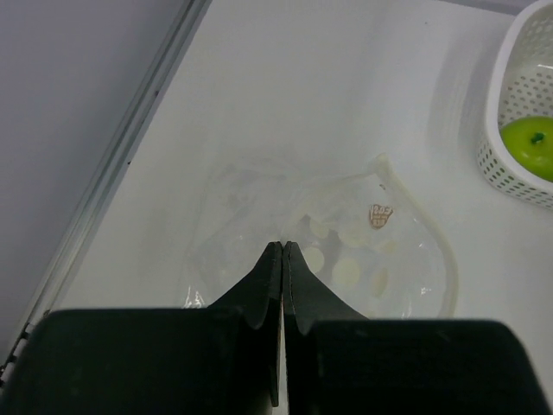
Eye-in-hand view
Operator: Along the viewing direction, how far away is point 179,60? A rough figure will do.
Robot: 50 centimeters
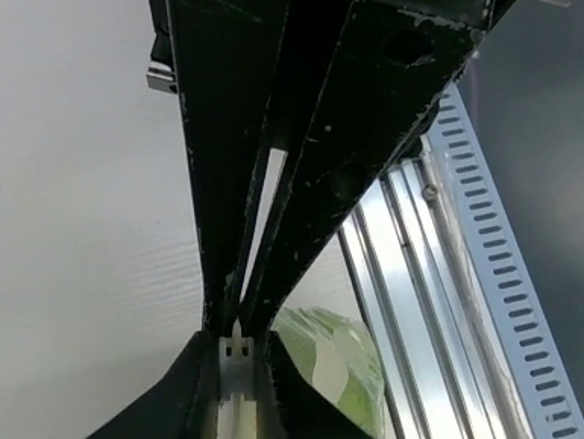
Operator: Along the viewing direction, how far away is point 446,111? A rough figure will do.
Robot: 51 centimeters
